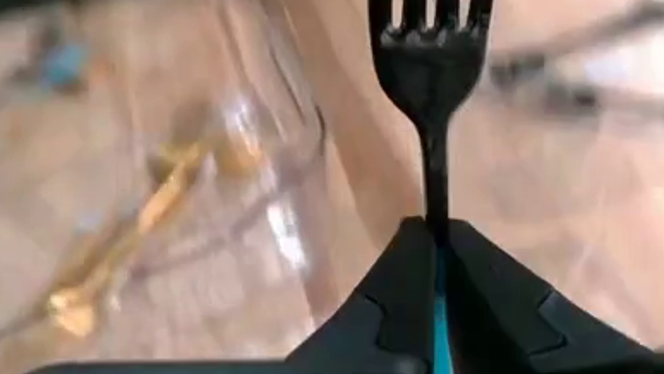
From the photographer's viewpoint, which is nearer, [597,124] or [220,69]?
[597,124]

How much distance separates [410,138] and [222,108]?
0.138 meters

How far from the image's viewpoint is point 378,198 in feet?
1.148

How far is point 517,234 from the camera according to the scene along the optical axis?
1.059ft

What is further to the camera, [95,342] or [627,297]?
[95,342]

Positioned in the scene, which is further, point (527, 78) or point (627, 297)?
point (527, 78)

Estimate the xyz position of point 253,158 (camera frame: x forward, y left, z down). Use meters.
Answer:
(0.379, 0.051, -0.020)

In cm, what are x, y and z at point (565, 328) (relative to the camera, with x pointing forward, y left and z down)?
(6.3, -2.7, 1.6)

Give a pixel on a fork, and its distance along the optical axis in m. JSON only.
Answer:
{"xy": [431, 71], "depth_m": 0.103}

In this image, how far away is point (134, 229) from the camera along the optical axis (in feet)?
1.190

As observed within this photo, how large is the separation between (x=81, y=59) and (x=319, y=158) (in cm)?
22.3

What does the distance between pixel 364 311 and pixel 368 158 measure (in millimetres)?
301

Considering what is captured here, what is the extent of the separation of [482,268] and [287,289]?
25.5 cm

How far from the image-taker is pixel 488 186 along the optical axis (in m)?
0.343

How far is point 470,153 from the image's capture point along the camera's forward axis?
357 millimetres

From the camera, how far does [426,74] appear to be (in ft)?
0.340

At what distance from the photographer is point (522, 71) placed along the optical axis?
38.8 centimetres

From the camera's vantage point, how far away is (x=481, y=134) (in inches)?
14.34
